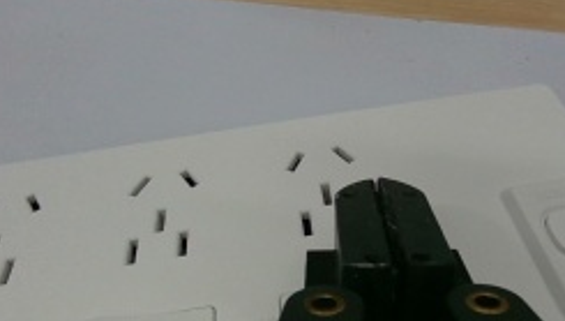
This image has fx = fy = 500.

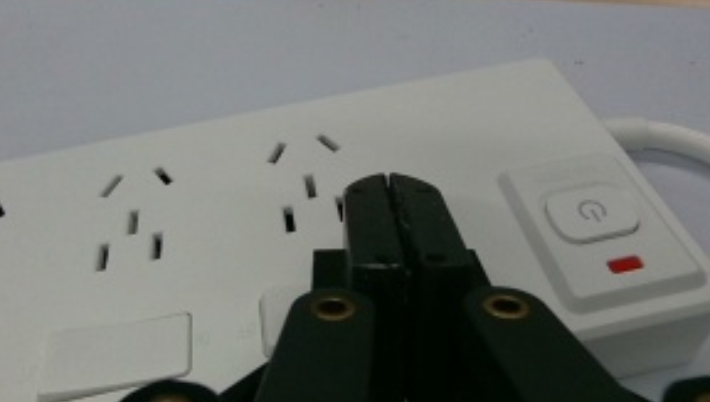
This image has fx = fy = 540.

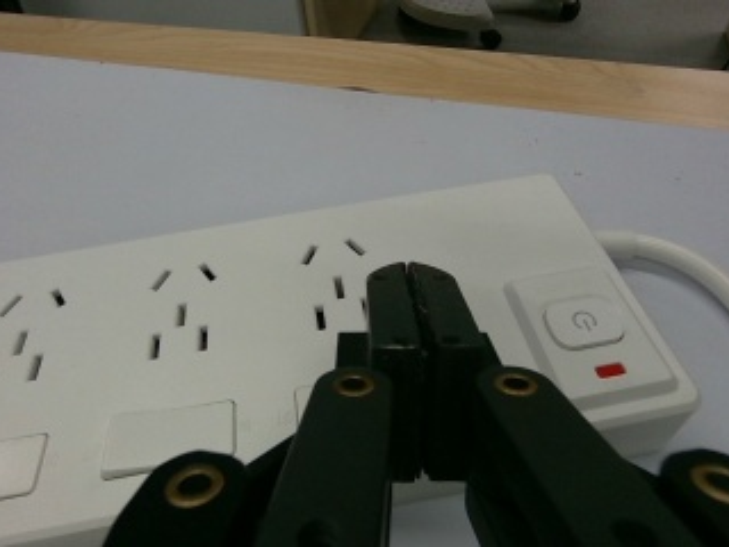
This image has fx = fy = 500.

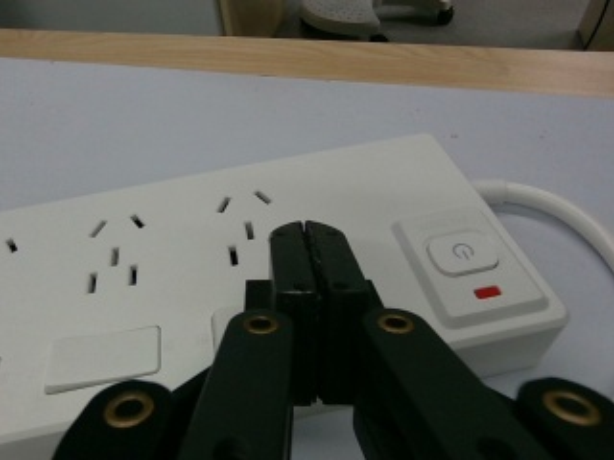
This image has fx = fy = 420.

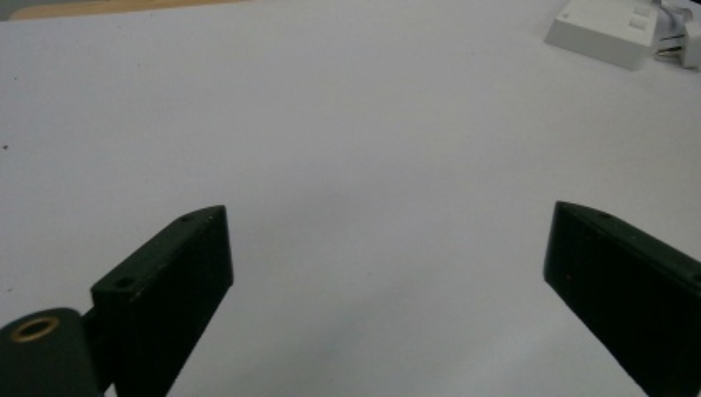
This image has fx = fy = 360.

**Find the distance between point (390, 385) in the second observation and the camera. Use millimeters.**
Point (390, 385) in the second observation sits about 77 mm away.

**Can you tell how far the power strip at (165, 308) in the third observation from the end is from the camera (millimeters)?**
137 mm, roughly.

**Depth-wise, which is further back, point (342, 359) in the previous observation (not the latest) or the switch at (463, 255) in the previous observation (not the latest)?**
The switch at (463, 255) in the previous observation (not the latest) is further.

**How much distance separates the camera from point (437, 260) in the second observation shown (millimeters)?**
Maybe 77 mm.

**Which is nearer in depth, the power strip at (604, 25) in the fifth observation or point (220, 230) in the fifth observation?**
Point (220, 230) in the fifth observation is the nearer one.

